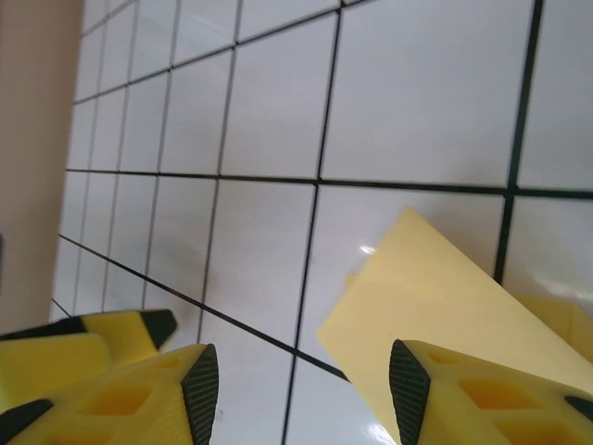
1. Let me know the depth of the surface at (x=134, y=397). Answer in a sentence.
The range from the camera to the surface at (x=134, y=397) is 0.071 metres.
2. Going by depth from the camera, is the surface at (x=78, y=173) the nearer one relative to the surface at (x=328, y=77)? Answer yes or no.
No.
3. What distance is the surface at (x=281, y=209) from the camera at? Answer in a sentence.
The distance from the camera to the surface at (x=281, y=209) comes out to 0.230 metres.
